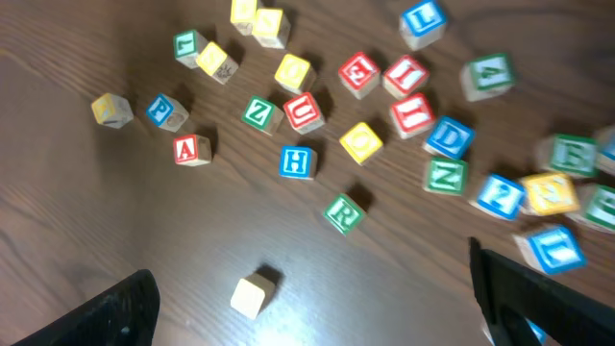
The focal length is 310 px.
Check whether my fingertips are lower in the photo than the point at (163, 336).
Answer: nope
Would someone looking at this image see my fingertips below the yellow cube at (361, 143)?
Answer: yep
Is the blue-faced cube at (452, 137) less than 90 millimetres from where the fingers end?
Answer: nope
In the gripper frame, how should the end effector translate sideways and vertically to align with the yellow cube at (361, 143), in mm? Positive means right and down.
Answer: 54, 29
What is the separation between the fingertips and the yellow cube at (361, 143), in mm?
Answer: 220
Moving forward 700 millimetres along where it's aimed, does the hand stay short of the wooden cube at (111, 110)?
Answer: nope
